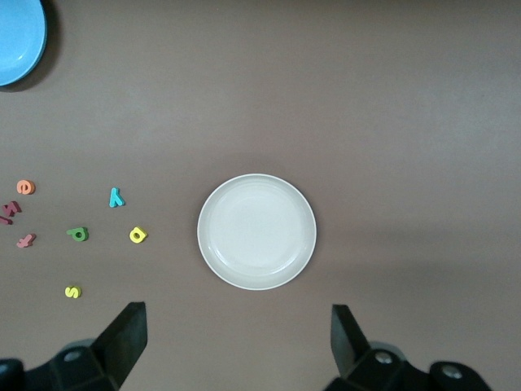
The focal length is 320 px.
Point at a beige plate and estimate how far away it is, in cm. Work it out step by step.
Position in the image: (256, 230)
Edge pixels: (197, 232), (316, 232)
Size in pixels = 316 − 197 = 119 px
Physical size ≈ 19.8 cm
Depth = focal length × physical size / size in pixels = 320 × 19.8 / 119 = 53.2 cm
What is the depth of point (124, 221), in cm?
55.8
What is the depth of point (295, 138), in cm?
52.8
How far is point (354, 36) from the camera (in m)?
0.505
